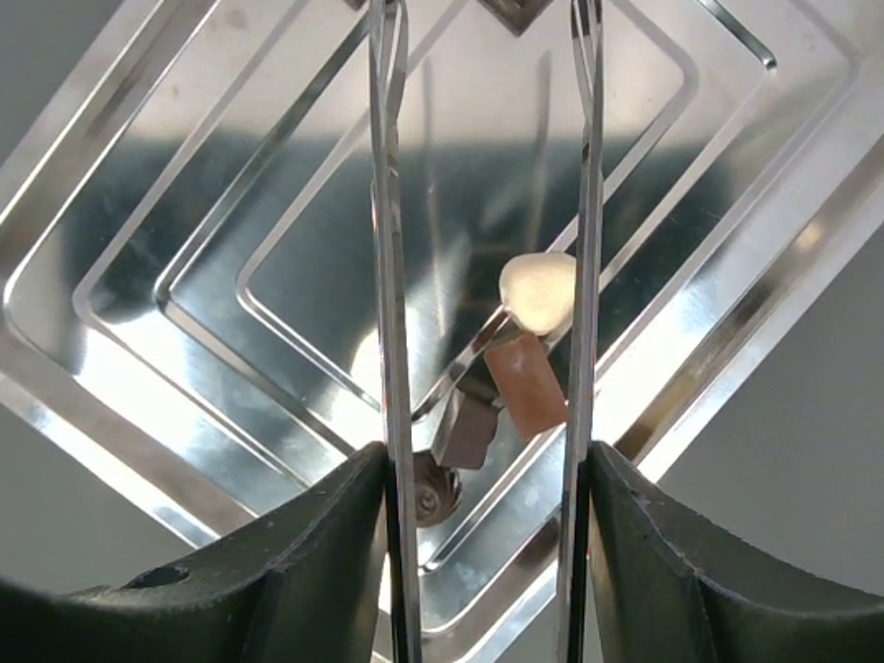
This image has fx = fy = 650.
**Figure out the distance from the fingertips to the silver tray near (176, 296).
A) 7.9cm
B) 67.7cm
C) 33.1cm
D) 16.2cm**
D

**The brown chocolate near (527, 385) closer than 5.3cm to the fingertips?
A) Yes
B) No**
B

